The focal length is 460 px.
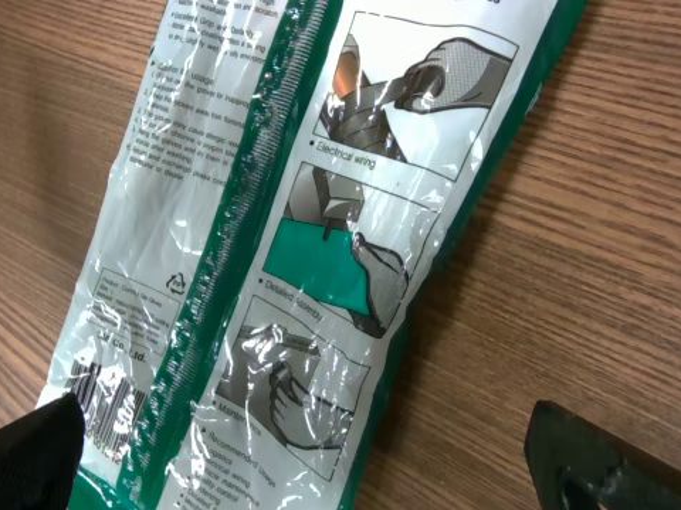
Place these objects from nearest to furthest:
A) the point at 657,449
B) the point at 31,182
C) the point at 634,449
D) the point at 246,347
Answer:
the point at 634,449
the point at 657,449
the point at 246,347
the point at 31,182

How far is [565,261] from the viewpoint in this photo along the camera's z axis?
0.424 ft

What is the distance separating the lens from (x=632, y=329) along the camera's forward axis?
124 millimetres

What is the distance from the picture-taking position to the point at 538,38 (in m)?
0.122

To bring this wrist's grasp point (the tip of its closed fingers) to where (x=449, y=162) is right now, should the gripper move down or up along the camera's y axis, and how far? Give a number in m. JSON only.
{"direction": "up", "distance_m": 0.059}

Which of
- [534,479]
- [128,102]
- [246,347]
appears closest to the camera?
[534,479]

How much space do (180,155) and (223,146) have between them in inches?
0.68

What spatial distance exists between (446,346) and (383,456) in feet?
0.135

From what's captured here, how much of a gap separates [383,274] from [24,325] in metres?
0.185

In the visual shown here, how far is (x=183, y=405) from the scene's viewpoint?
0.160 metres

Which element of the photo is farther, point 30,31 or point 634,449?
point 30,31

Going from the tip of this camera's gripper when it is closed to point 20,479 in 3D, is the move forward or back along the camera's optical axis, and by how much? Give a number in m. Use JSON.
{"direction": "back", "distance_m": 0.023}

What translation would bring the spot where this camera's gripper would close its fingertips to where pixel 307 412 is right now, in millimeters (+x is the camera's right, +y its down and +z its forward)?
(-3, 13, 45)

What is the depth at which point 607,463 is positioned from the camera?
7.3cm

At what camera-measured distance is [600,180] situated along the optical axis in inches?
4.99

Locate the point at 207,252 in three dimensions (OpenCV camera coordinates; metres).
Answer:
(-0.047, -0.001, 0.158)

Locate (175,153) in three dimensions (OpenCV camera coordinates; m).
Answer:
(-0.059, -0.036, 0.160)

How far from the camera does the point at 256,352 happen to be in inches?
6.00

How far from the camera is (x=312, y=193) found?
0.473 ft

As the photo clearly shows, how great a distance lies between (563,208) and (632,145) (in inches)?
0.88

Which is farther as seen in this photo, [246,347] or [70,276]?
[70,276]

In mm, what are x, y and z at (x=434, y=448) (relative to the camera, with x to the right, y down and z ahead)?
(28, 58, 141)

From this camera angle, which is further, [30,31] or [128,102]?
[30,31]

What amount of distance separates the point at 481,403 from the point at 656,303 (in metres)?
0.052

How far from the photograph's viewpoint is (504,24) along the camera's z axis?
0.122m

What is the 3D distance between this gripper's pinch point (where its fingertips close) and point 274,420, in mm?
57

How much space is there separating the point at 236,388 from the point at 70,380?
73 mm
